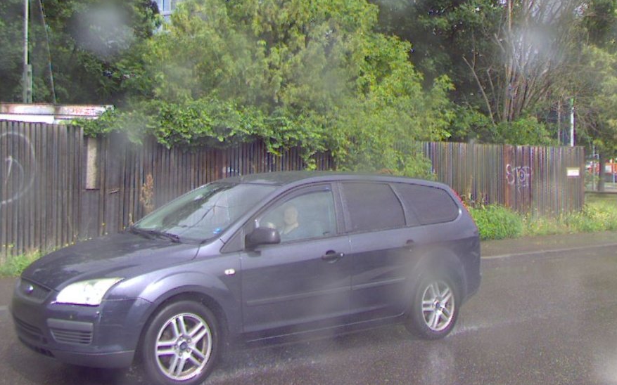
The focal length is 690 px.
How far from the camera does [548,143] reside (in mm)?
17932

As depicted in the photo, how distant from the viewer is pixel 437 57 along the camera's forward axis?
19.0m

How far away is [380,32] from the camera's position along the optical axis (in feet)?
65.3

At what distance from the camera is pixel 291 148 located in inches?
504

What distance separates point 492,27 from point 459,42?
3.14 m

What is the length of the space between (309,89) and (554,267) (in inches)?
318

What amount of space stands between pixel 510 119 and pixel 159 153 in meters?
9.68

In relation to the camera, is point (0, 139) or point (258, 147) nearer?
point (0, 139)

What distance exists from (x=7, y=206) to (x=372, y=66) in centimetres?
957

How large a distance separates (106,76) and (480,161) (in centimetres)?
2076

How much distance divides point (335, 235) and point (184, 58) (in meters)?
10.8

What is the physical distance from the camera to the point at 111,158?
10482mm

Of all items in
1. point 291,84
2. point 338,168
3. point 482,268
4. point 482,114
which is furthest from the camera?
point 482,114

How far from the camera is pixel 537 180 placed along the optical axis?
1766cm

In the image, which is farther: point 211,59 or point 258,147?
point 211,59

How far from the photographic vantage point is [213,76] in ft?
54.5

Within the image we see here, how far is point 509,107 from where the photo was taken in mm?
19044

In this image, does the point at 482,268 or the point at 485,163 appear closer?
the point at 482,268

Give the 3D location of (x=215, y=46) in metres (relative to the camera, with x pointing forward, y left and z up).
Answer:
(14.31, 1.96, 2.96)

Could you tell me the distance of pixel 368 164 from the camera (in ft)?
42.8

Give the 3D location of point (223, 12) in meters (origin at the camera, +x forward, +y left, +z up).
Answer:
(16.51, 2.07, 4.19)

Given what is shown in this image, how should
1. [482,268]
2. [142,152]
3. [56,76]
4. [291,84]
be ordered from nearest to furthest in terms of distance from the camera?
[482,268]
[142,152]
[291,84]
[56,76]

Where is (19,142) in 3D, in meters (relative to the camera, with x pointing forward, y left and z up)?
(9.57, 4.11, 0.68)
